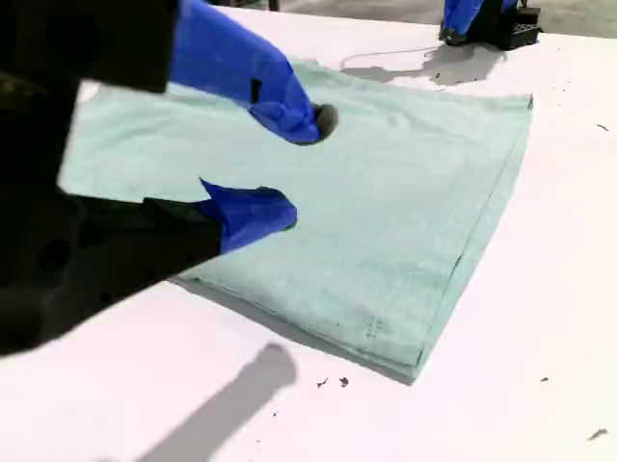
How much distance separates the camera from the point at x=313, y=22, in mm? Approximately 534 millimeters.
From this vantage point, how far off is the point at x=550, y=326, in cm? I'd estimate 17.6 centimeters.
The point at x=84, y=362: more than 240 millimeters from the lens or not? No.
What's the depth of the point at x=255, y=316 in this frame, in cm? I'd estimate 18.0 centimeters.
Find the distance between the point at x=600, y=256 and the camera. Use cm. Around 20.6 centimeters.
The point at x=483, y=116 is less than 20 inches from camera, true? Yes.
